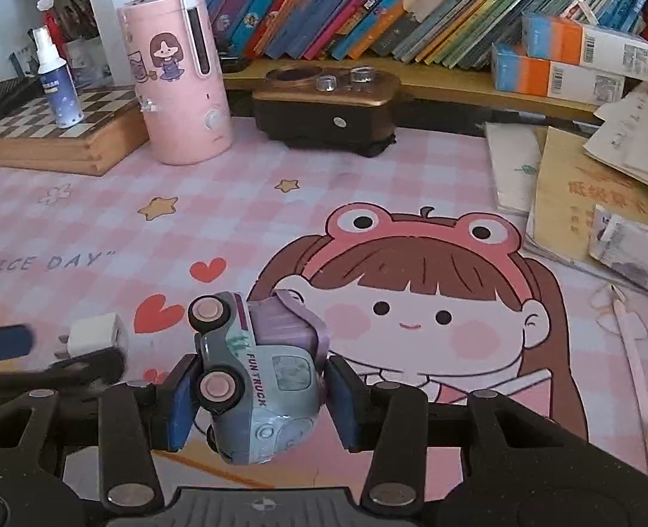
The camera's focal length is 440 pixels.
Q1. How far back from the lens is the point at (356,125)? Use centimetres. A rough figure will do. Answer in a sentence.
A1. From the lens, the point at (356,125) is about 38 centimetres away.

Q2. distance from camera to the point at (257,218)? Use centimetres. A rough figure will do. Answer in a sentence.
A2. The camera sees the point at (257,218) at a depth of 33 centimetres.

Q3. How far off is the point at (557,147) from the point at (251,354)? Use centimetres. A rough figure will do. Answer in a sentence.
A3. The distance separating the point at (251,354) and the point at (557,147) is roughly 36 centimetres.

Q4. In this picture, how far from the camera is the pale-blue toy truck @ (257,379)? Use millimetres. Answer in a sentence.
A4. The distance between the lens and the pale-blue toy truck @ (257,379) is 120 millimetres.

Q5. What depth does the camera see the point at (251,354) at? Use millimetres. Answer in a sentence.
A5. The estimated depth of the point at (251,354) from the camera is 125 millimetres.

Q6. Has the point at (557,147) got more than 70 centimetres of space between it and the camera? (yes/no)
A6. No.

